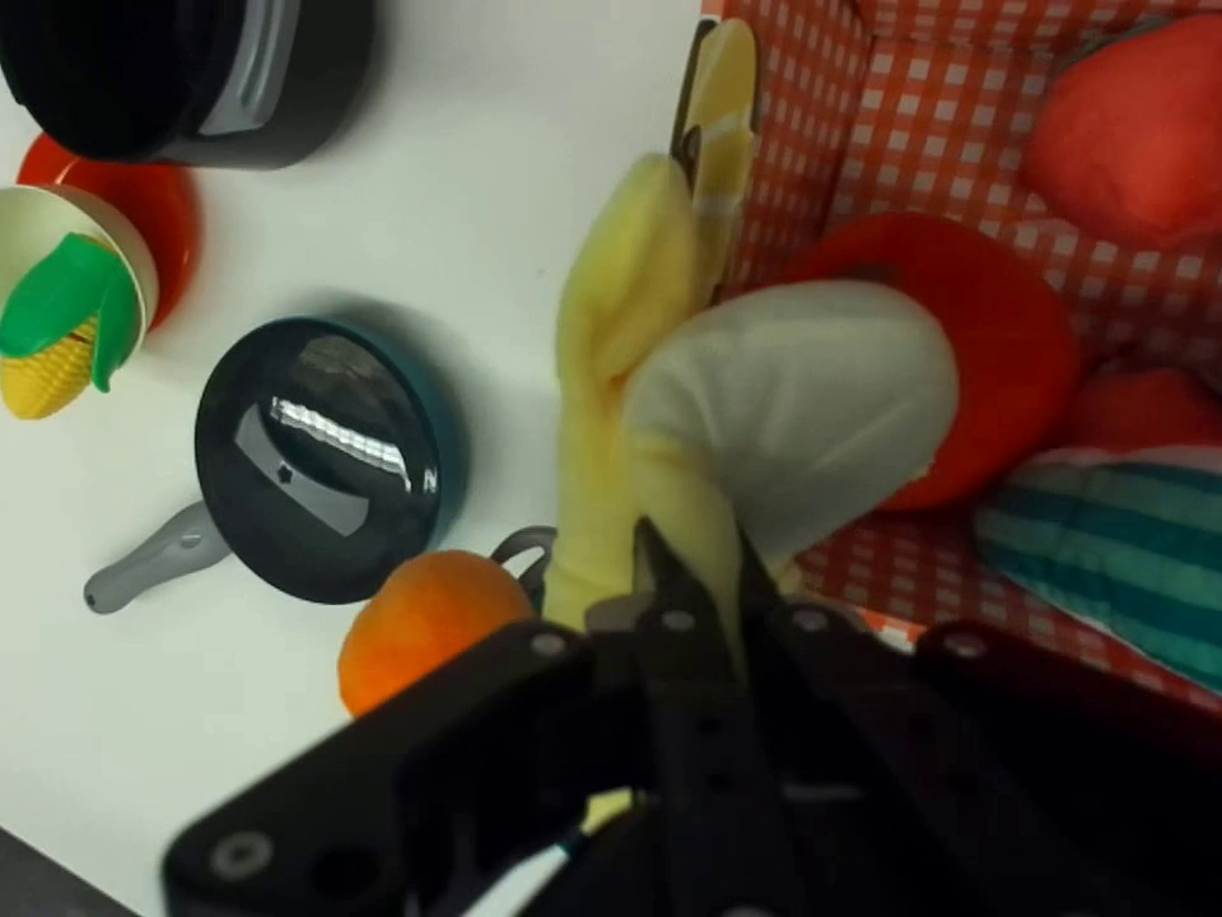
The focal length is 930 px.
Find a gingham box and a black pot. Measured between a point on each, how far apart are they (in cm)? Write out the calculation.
Gingham box: at (901, 80), depth ≈ 29.0 cm
Black pot: at (223, 97), depth ≈ 28.7 cm
Gap across the image ≈ 20.9 cm
Depth gap = 29.0 - 28.7 = 0.3 cm
Straight-line distance = sqrt(gap across the image^2 + depth gap^2) = sqrt(20.9^2 + 0.3^2) = 20.9 cm
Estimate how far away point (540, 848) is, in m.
0.119
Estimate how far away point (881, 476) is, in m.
0.156
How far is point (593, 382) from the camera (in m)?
0.173
